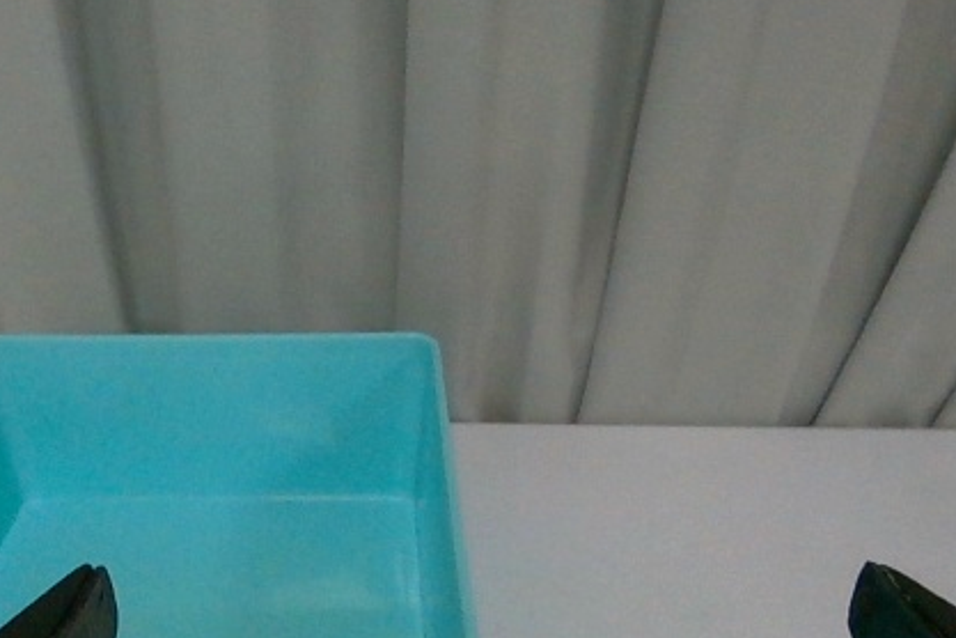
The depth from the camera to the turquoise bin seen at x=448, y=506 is 36.0cm.
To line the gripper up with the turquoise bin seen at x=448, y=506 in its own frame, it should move 1.6cm right and 15.3cm down.
